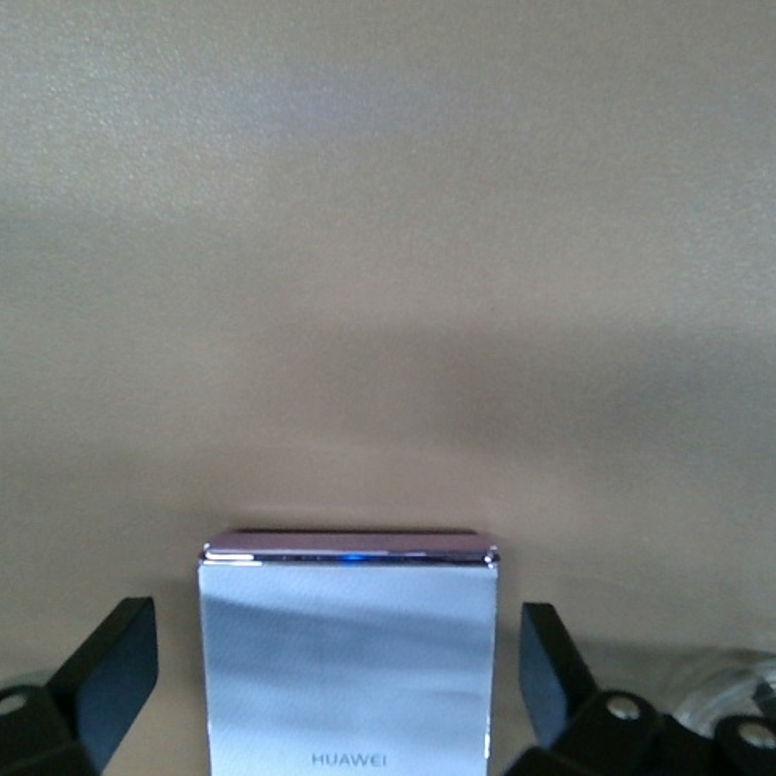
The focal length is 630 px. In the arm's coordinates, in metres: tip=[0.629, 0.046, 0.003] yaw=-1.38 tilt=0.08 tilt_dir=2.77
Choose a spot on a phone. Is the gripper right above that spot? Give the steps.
Phone: at (346, 649)
Where the gripper would land: (344, 618)
Offset right in the picture ~ 0.001 m
Offset up in the picture ~ -0.005 m
Picture right, in the arm's axes = (cos(yaw), sin(yaw)) = (cos(-1.38), sin(-1.38)) = (0.190, -0.982)
Picture up, in the arm's axes = (-sin(yaw), cos(yaw)) = (0.982, 0.190)
Move = offset right * picture right + offset up * picture up = 0.001 * (0.190, -0.982) + (-0.005) * (0.982, 0.190) = (-0.005, -0.002) m
Target = tip + move = (0.629, 0.046) + (-0.005, -0.002) = (0.624, 0.044) m
Length of the move = sqrt((-0.005)**2 + (-0.002)**2) = 0.005 m
Lined up (within 0.02 m)? 0.005 < 0.02, so yes
